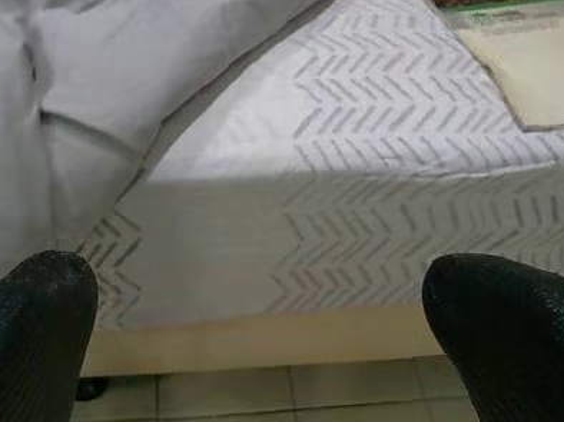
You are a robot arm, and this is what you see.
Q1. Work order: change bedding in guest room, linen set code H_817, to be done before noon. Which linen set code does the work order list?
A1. The work order lists linen set code H_817.

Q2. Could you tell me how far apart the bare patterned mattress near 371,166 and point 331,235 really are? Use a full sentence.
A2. The segment joining the bare patterned mattress near 371,166 and point 331,235 has a length of 2.9 inches.

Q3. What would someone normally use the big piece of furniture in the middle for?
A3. Sleeping or resting

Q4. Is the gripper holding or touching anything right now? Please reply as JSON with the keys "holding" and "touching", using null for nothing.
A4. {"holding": null, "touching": null}

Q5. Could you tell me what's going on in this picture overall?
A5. The view shows the side of a bed covered in a white sheet with a grey zigzag pattern, with a plain grey cloth draped over the left side. A flat cream-coloured item lies at the top right, and a tiled floor shows below the bed. Two dark gripper fingers reach in from the lower corners.

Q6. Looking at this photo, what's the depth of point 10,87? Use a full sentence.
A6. The estimated depth of point 10,87 from the camera is 15.6 inches.

